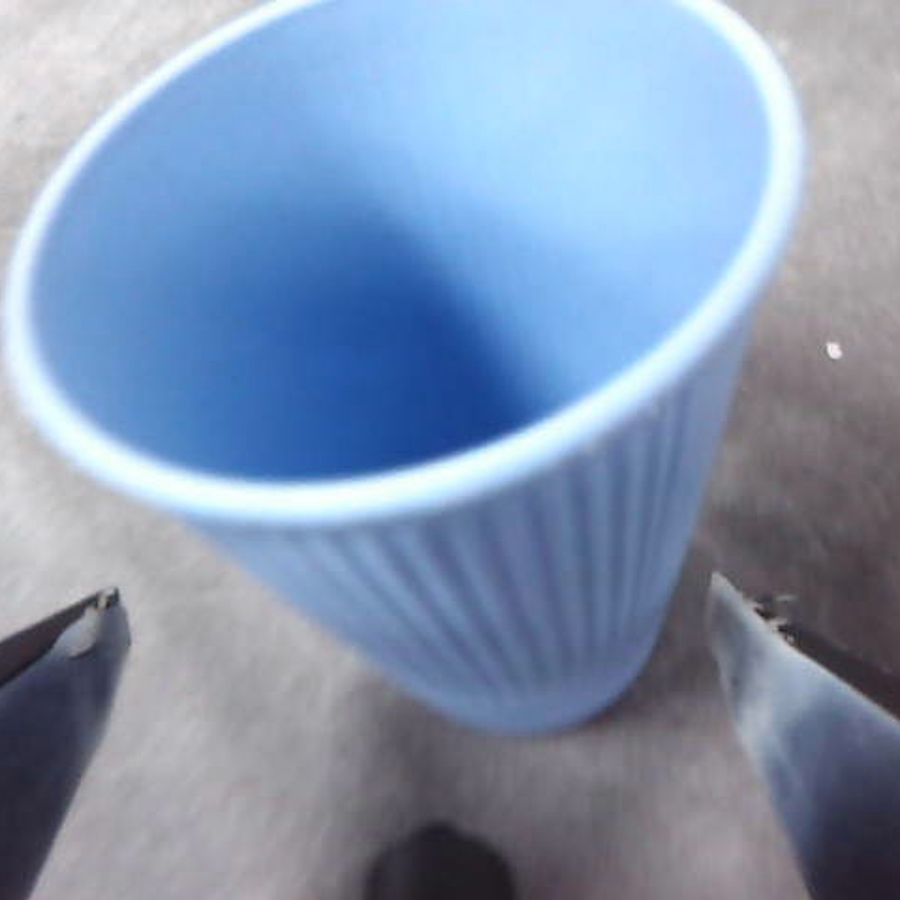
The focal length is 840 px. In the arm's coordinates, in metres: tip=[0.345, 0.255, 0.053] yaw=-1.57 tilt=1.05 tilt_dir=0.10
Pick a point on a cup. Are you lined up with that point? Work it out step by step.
Cup: pixel (384, 292)
Spot straight below the gripper: (458, 702)
Offset right in the image ≈ -0.002 m
Offset up in the image ≈ 0.044 m
Image right, in the arm's axes = (cos(yaw), sin(yaw)) = (cos(-1.57), sin(-1.57)) = (0.001, -1.000)
Image up, in the arm's axes = (-sin(yaw), cos(yaw)) = (1.000, 0.001)
Move = offset right * image right + offset up * image up = -0.002 * (0.001, -1.000) + 0.044 * (1.000, 0.001) = (0.044, 0.002) m
Goal = tip + move = (0.345, 0.255) + (0.044, 0.002) = (0.389, 0.257) m
Length of the move = sqrt(0.044^2 + 0.002^2) = 0.044 m
Lined up (within 0.02 m)? 0.044 >= 0.02, so no
